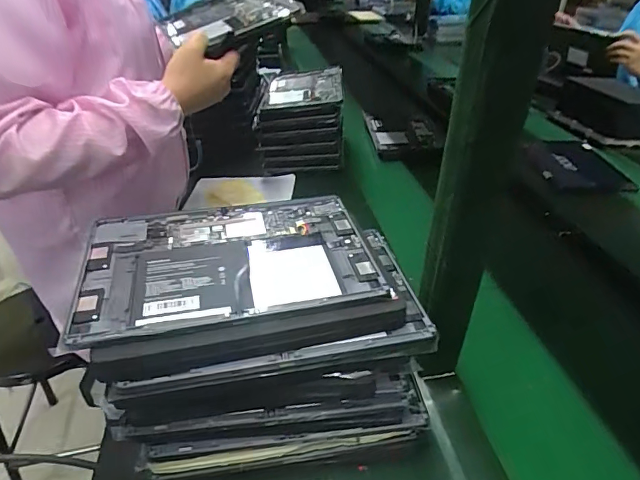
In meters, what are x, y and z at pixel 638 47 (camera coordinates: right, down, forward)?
(1.042, -0.632, 1.452)

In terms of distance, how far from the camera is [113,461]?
38.5cm

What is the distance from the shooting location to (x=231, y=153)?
39.97 inches

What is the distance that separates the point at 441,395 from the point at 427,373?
0.027m

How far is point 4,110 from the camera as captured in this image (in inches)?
18.99

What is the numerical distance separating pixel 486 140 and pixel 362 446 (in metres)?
0.295

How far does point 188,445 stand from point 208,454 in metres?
0.019

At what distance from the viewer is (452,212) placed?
1.314 ft

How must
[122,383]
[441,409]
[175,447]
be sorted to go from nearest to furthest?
1. [122,383]
2. [175,447]
3. [441,409]

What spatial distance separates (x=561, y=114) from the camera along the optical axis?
1.334m

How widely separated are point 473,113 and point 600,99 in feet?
3.952

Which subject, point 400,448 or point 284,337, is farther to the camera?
point 400,448

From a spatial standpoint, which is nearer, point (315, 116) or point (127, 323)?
point (127, 323)

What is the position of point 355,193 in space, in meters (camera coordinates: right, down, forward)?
(0.083, -0.109, 1.036)

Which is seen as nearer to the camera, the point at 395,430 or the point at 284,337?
the point at 284,337

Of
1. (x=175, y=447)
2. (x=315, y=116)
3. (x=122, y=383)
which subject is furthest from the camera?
(x=315, y=116)

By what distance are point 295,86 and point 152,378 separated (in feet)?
2.869

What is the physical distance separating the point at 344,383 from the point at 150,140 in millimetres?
377

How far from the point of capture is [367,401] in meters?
0.389

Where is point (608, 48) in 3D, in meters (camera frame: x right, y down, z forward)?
(0.967, -0.642, 1.488)

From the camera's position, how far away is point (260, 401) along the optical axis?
375 mm

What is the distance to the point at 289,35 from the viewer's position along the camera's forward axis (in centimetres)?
197.8

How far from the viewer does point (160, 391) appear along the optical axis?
12.95 inches
